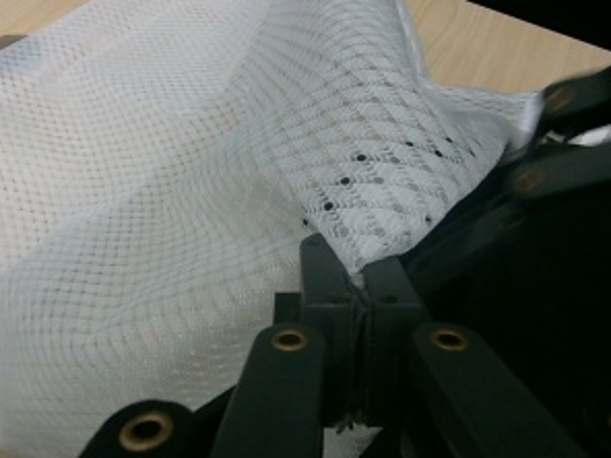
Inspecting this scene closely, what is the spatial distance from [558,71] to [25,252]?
0.39m

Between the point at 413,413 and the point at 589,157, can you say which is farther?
the point at 589,157

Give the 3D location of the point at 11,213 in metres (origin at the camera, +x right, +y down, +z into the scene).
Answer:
(-0.174, -0.009, 0.264)

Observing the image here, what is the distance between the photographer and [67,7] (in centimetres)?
35.8

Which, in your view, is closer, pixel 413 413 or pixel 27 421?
pixel 413 413

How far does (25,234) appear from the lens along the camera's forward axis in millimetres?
258

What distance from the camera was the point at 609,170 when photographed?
9.4cm

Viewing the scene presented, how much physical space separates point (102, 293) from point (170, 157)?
0.10 m

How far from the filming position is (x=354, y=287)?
0.09m

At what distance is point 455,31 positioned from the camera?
378mm

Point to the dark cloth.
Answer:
(589, 298)

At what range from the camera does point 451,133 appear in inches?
5.42

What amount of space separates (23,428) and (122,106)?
0.665 ft

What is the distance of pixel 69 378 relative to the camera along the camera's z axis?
197 millimetres

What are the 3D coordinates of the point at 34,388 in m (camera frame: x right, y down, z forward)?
(-0.125, 0.074, 0.203)

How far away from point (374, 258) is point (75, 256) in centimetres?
20.0

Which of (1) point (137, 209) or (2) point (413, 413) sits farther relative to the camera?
(1) point (137, 209)

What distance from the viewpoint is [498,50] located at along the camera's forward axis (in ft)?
1.20

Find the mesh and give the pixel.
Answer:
(126, 194)
